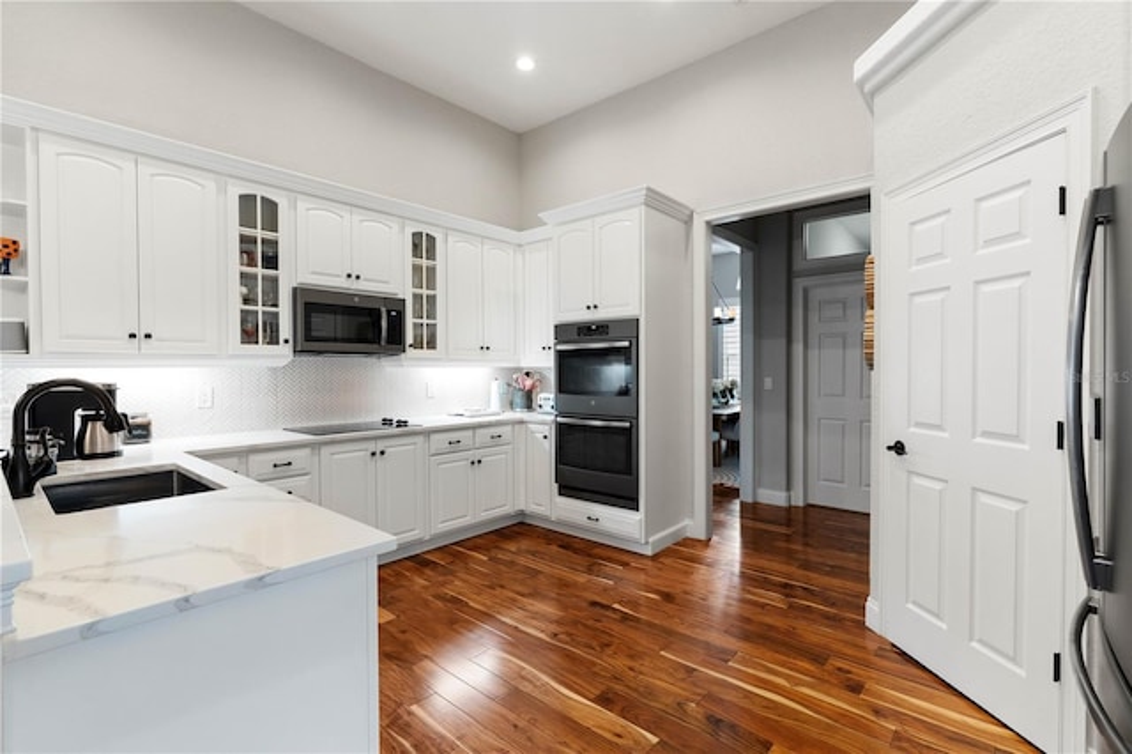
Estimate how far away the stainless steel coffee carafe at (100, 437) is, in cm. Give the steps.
Opposite edges: (74, 433), (126, 433)
Real size ≈ 22.5 cm
Size in the image = 126 − 74 = 52 px
Focal length ≈ 550 px
Distance = focal length × real size ÷ size in the image = 550 × 22.5 ÷ 52 = 238.0 cm
